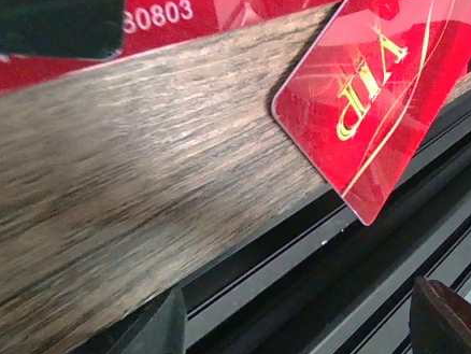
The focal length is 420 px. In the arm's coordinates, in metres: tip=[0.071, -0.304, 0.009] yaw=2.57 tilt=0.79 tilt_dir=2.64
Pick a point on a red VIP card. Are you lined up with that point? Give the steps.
Red VIP card: at (359, 103)
Going straight down, the gripper lands at: (249, 273)
Gap right in the picture ≈ 0.023 m
Gap up in the picture ≈ 0.041 m
Picture right, in the arm's axes = (cos(yaw), sin(yaw)) = (cos(2.57), sin(2.57)) = (-0.841, 0.541)
Picture up, in the arm's axes = (-sin(yaw), cos(yaw)) = (-0.541, -0.841)
Move = gap right × picture right + gap up × picture up = 0.023 × (-0.841, 0.541) + 0.041 × (-0.541, -0.841) = (-0.042, -0.022) m
New position = tip + move = (0.071, -0.304) + (-0.042, -0.022) = (0.029, -0.326) m
Distance to move = √((-0.042)² + (-0.022)²) = 0.047 m
Lined up (within 0.02 m)? 0.047 ≥ 0.02, so no
